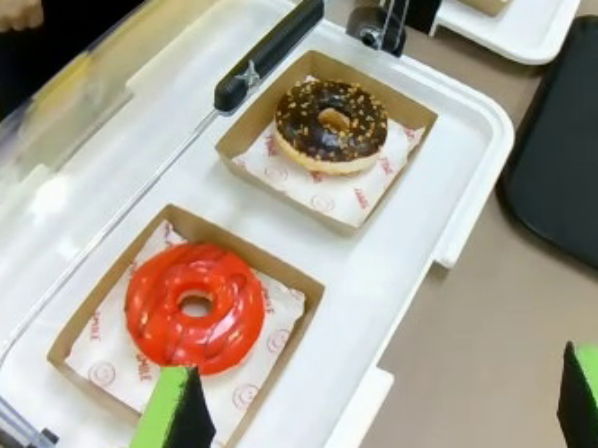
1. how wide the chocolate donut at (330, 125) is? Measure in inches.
about 3.5in
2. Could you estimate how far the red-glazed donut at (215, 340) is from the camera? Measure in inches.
about 15.5in
